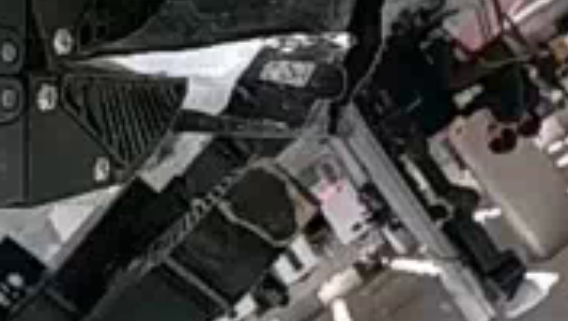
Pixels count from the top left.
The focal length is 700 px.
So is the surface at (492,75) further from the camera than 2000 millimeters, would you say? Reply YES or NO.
YES
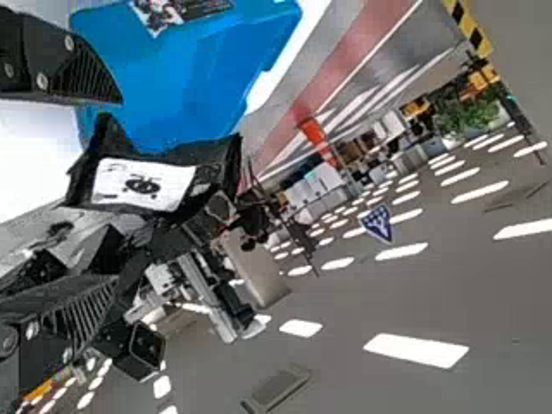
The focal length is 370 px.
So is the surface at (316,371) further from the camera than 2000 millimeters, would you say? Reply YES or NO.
YES
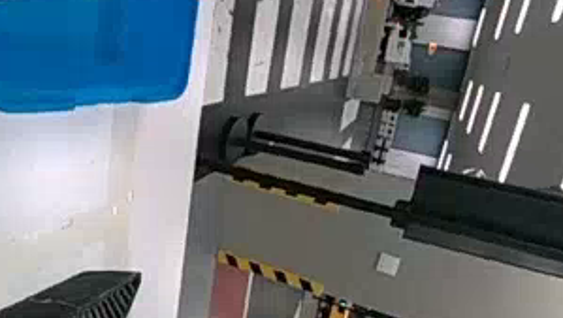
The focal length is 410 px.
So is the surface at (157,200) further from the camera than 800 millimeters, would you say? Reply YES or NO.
NO
